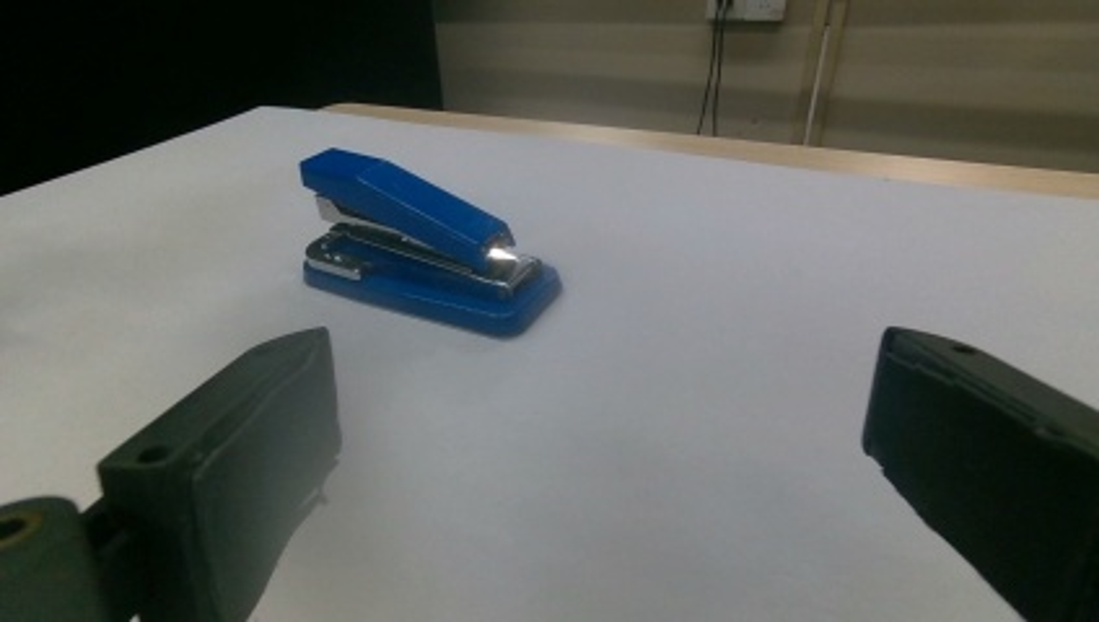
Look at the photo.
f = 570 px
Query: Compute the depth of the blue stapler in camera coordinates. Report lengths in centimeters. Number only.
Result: 26.5
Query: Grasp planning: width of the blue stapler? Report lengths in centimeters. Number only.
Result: 5.8
